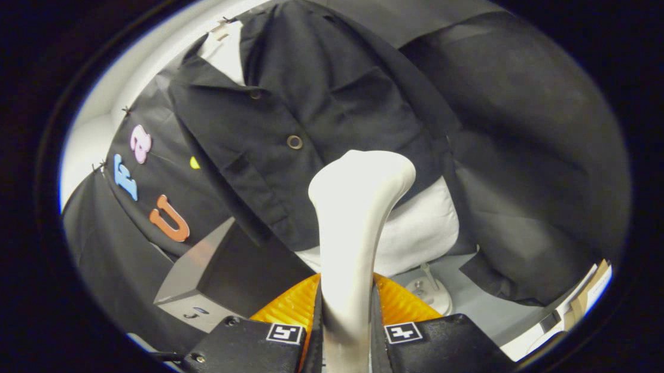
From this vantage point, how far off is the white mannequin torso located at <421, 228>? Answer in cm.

That's 30.9 cm.

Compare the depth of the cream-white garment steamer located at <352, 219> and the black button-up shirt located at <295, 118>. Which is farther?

That would be the black button-up shirt.

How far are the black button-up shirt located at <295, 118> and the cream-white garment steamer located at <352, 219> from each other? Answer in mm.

roughly 237 mm

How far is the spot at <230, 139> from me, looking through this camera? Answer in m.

It's 0.308 m away.

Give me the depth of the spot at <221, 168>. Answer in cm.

I'd estimate 33.3 cm.

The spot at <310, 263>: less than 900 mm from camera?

Yes

